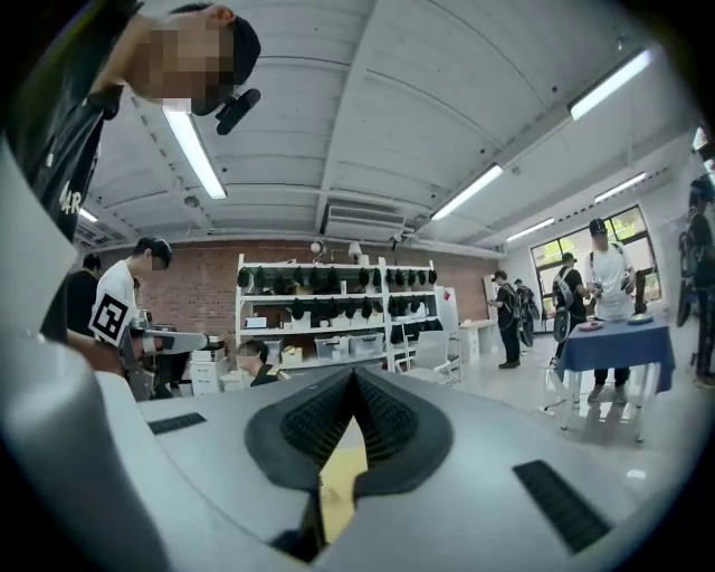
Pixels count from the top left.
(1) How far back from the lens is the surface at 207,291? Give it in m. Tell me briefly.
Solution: The range from the camera to the surface at 207,291 is 2.33 m.
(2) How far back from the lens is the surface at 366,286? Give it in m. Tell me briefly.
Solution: The range from the camera to the surface at 366,286 is 2.53 m.
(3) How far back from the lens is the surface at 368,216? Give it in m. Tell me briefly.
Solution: The range from the camera to the surface at 368,216 is 2.63 m.
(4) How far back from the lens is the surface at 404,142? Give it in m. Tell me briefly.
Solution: The range from the camera to the surface at 404,142 is 1.55 m.
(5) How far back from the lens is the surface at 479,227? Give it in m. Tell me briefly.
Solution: The range from the camera to the surface at 479,227 is 3.43 m.
